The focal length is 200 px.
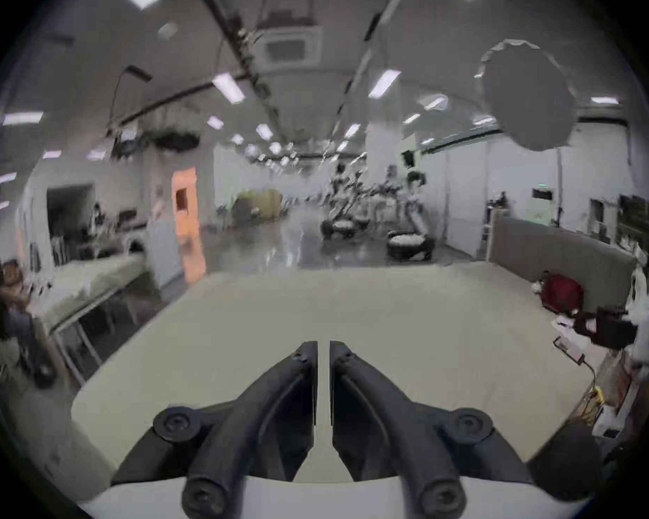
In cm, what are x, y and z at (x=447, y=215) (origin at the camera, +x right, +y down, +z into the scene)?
(225.1, -79.2, 315.0)

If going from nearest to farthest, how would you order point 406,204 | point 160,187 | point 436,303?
point 436,303, point 406,204, point 160,187

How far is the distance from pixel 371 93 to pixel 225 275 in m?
4.979

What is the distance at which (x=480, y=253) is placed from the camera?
2452 millimetres

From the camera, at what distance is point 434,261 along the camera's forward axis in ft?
8.574

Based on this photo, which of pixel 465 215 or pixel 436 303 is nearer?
pixel 436 303

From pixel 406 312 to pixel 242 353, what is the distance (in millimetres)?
593

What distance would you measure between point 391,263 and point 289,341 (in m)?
2.341

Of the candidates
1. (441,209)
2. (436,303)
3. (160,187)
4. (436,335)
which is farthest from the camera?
(160,187)

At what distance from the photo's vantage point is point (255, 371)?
458mm

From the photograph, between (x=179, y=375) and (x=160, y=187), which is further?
(x=160, y=187)

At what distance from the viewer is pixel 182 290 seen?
1.988 metres

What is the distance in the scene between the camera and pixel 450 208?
3.043 m

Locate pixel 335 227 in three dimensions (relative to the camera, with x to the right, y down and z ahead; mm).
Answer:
(225, -641, 3892)

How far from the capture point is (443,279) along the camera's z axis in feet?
3.173

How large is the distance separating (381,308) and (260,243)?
3.882m

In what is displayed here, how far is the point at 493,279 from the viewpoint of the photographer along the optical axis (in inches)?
34.91

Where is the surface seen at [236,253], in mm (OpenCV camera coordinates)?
(-1661, -112, 3535)

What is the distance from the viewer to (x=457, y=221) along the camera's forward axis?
2891 mm

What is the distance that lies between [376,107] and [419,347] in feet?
22.410

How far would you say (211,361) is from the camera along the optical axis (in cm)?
47.6

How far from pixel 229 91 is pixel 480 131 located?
30.401 feet

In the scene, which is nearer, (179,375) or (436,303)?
(179,375)
